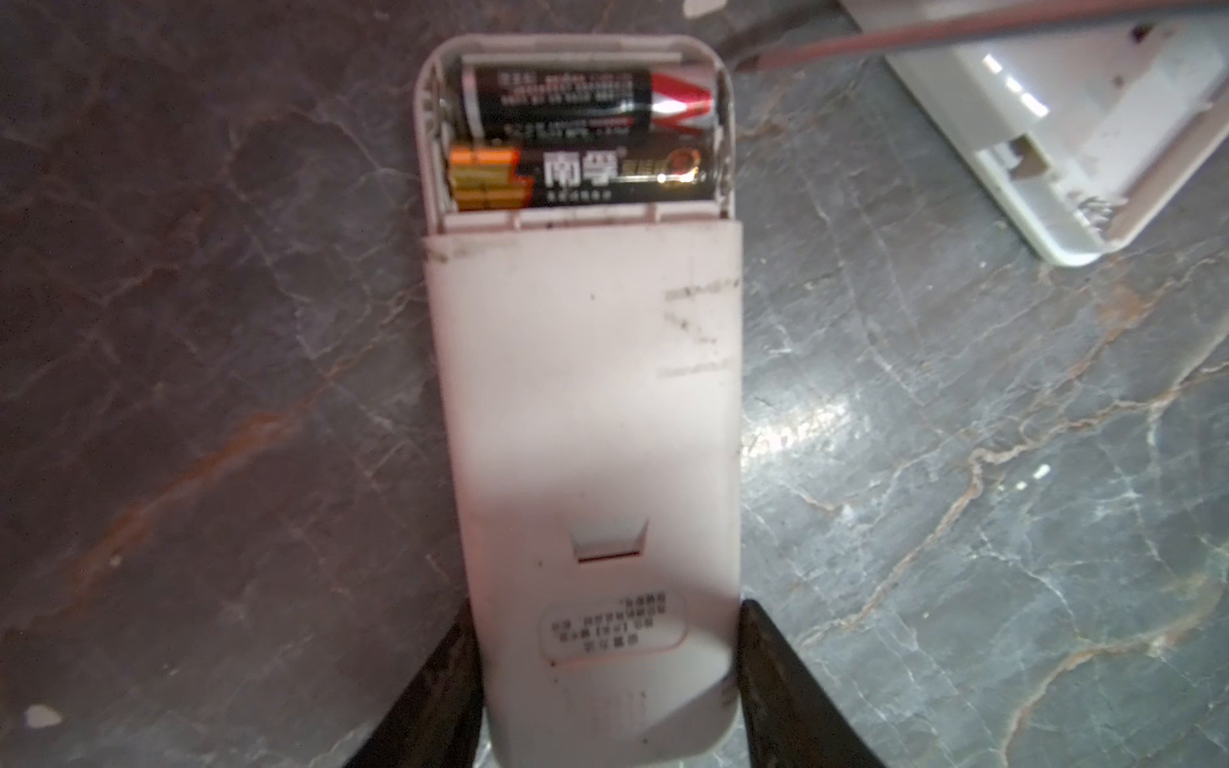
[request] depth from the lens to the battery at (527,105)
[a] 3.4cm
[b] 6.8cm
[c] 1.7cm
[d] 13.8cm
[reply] [b]
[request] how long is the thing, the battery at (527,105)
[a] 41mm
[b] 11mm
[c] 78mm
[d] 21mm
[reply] [a]
